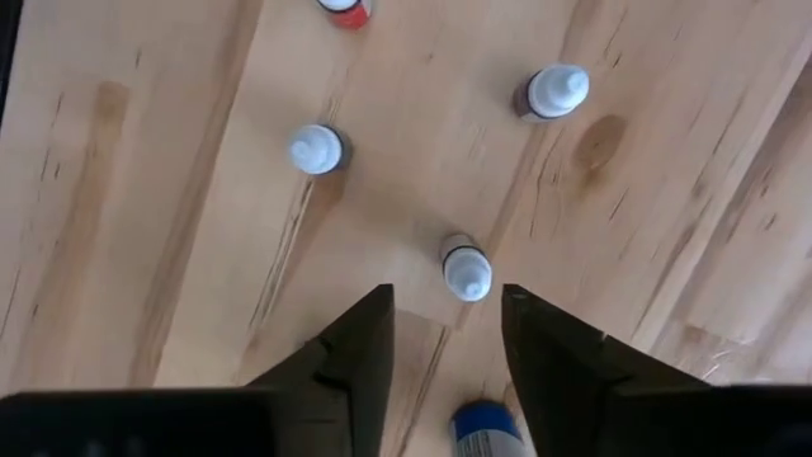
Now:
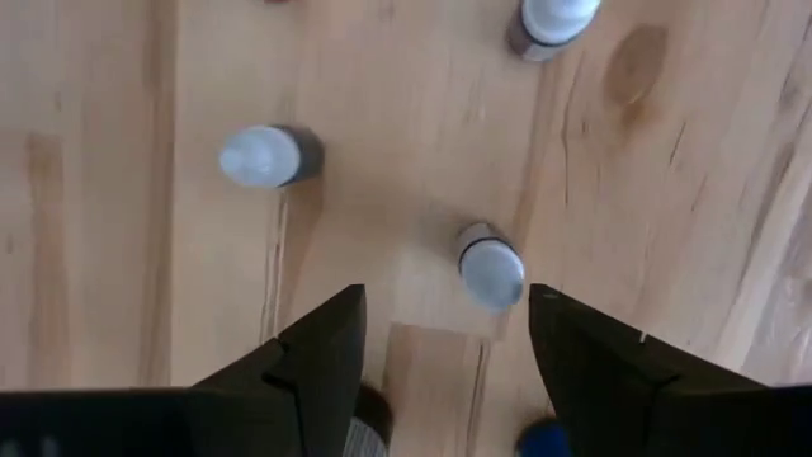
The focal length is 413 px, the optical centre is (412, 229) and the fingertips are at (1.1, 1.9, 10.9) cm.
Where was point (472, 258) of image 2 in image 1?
[455, 259]
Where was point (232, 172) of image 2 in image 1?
[299, 158]
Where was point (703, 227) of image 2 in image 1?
[624, 272]
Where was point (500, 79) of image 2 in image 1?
[501, 129]
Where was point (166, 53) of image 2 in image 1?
[242, 45]
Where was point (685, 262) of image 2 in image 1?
[607, 295]
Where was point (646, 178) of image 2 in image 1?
[591, 225]
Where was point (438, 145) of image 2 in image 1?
[444, 168]
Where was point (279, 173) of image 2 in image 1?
[325, 165]
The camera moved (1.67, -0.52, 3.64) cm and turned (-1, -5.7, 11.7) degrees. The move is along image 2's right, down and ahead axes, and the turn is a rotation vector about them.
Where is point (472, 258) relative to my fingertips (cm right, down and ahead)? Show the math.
Same point in image 1: (455, 259)
Lens distortion: small
Corrected for the turn = (455, 259) rotated by (1, 5.7, -11.7) degrees = (501, 239)
Shift in x = 501 − 472 = 29 px
Pixels from centre = 501 − 412 = 89 px
Depth = (focal length × move right − pixels from centre × move ahead) ÷ shift = (413 × 1.67 − 89 × 3.64) ÷ 29 = (689.71 − 323.96) ÷ 29 = 365.75 ÷ 29 = 12.6 cm
Right of the camera = (x − centre x) × depth ÷ focal length = (472 − 412) × 12.6 ÷ 413 = 1.8 cm
Down from the camera = (y − centre y) × depth ÷ focal length = (258 − 229) × 12.6 ÷ 413 = 0.9 cm
From the fingertips = (right, down, depth) − fingertips = (1.8, 0.9, 12.6) − (1.1, 1.9, 10.9) = (0.7, -1.0, 1.7) cm
Between the fingers? no
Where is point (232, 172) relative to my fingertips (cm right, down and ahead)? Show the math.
Same point in image 1: (299, 158)
Lens distortion: small
Corrected for the turn = (299, 158) rotated by (1, 5.7, -11.7) degrees = (329, 172)
Shift in x = 329 − 232 = 97 px
Pixels from centre = 329 − 412 = -83 px
Depth = (focal length × move right − pixels from centre × move ahead) ÷ shift = (413 × 1.67 − (-83) × 3.64) ÷ 97 = (689.71 − (-302.12)) ÷ 97 = 991.83 ÷ 97 = 10.2 cm
Right of the camera = (x − centre x) × depth ÷ focal length = (232 − 412) × 10.2 ÷ 413 = -4.4 cm
Down from the camera = (y − centre y) × depth ÷ focal length = (172 − 229) × 10.2 ÷ 413 = -1.4 cm
From the fingertips = (right, down, depth) − fingertips = (-4.4, -1.4, 10.2) − (1.1, 1.9, 10.9) = (-5.5, -3.3, -0.7) cm
Between the fingers? no
